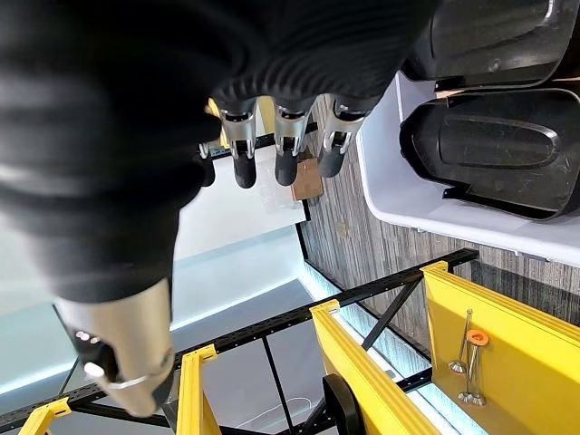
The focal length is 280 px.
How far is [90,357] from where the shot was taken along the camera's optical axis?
0.215ft

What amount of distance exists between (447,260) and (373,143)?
563 millimetres

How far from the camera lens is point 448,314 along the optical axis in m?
0.761

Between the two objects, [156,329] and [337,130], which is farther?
[337,130]

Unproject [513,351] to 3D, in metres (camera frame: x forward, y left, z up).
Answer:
(0.603, -0.500, -0.253)

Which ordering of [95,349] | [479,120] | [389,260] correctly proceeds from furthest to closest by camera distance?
[389,260] > [479,120] > [95,349]

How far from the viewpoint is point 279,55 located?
0.064m

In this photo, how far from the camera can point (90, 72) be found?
4.1 centimetres

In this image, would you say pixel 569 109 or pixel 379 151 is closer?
pixel 569 109

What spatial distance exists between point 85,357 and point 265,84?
3.10 inches

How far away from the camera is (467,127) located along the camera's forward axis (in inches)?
15.29

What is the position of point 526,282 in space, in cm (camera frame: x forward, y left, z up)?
(73.7, -64.3, -13.1)

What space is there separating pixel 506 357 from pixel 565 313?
19.1cm

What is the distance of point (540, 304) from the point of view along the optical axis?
71.3 cm

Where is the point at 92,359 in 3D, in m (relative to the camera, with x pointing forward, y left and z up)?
(0.066, 0.042, -0.029)

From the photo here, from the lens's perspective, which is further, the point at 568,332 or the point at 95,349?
the point at 568,332

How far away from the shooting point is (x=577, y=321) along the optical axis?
2.087 ft

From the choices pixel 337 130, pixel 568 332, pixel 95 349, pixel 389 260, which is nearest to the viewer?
pixel 95 349

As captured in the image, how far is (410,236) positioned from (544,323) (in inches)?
24.12

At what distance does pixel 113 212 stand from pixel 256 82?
0.154 feet

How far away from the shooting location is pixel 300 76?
73 millimetres

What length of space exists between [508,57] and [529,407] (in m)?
0.687

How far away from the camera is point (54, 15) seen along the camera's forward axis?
0.122 feet
